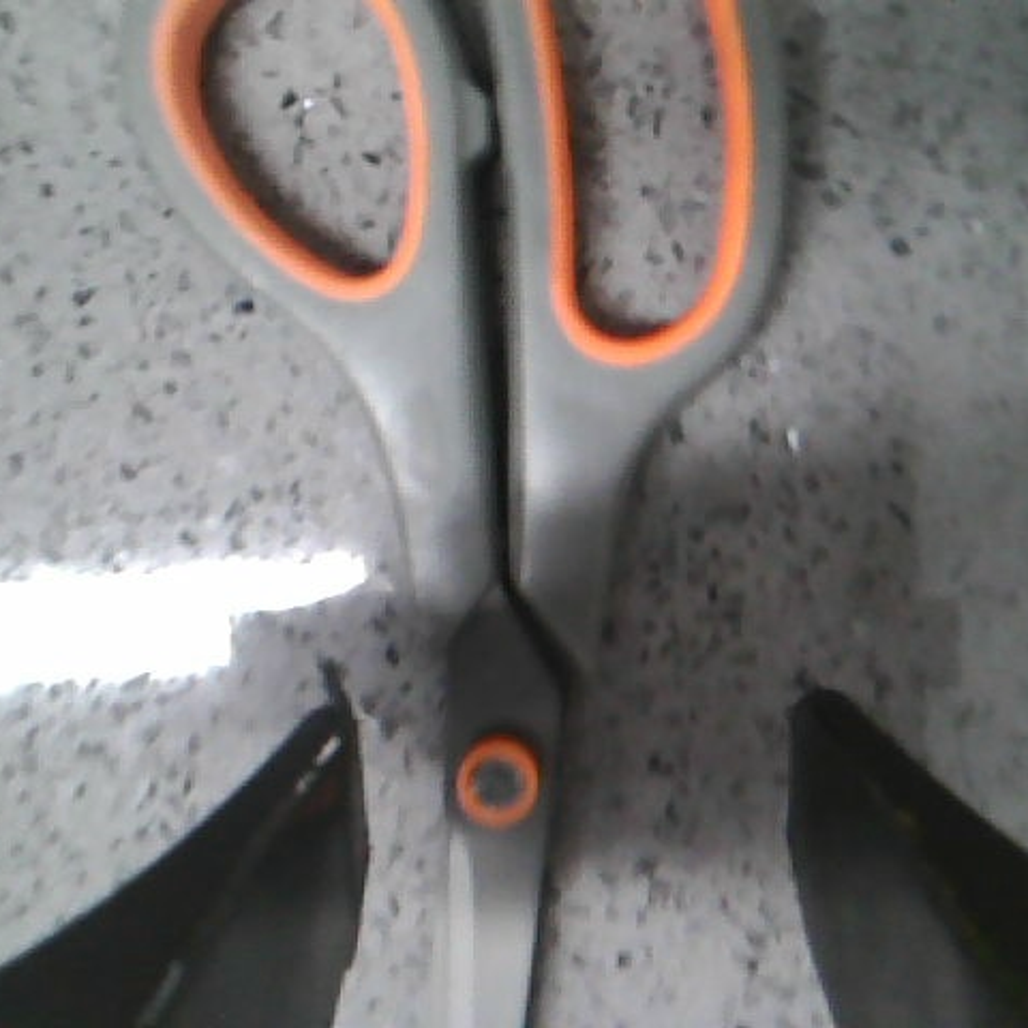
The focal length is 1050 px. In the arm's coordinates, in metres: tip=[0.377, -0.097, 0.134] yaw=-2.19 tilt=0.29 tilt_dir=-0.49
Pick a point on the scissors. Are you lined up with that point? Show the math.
Scissors: at (512, 480)
Where the gripper would land: (586, 709)
Error right in the picture ≈ -0.008 m
Error up in the picture ≈ 0.032 m
Picture right, in the arm's axes = (cos(yaw), sin(yaw)) = (cos(-2.19), sin(-2.19)) = (-0.580, -0.814)
Picture up, in the arm's axes = (-sin(yaw), cos(yaw)) = (0.814, -0.580)
Move = error right × picture right + error up × picture up = -0.008 × (-0.580, -0.814) + 0.032 × (0.814, -0.580) = (0.031, -0.012) m
New position = tip + move = (0.377, -0.097) + (0.031, -0.012) = (0.408, -0.109) m
Length of the move = √(0.031² + (-0.012)²) = 0.033 m
Lined up (within 0.02 m)? 0.033 ≥ 0.02, so no
